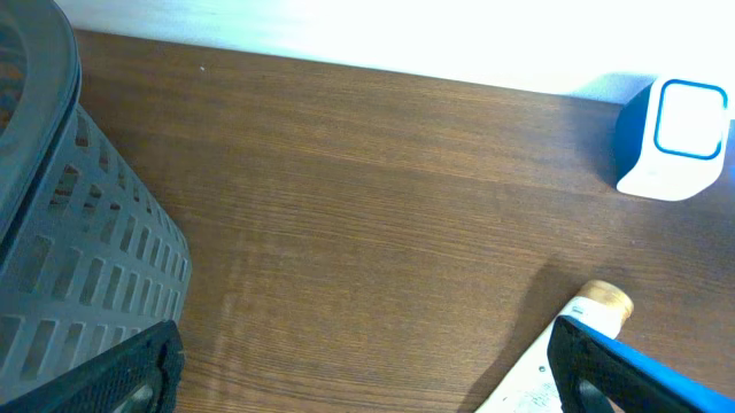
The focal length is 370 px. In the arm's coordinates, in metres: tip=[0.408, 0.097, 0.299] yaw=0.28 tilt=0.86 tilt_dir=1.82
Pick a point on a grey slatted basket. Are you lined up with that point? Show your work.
Grey slatted basket: at (95, 262)
Where the gripper would land, going straight down: (356, 359)
Offset right in the picture ≈ -0.159 m
Offset up in the picture ≈ 0.050 m
Picture right, in the arm's axes = (cos(yaw), sin(yaw)) = (cos(0.28), sin(0.28)) = (0.961, 0.276)
Picture up, in the arm's axes = (-sin(yaw), cos(yaw)) = (-0.276, 0.961)
Move = offset right * picture right + offset up * picture up = -0.159 * (0.961, 0.276) + 0.050 * (-0.276, 0.961) = (-0.167, 0.004) m
Goal = tip + move = (0.408, 0.097) + (-0.167, 0.004) = (0.241, 0.101) m
Length of the move = sqrt((-0.167)^2 + 0.004^2) = 0.167 m
Lined up (within 0.02 m)? 0.167 >= 0.02, so no
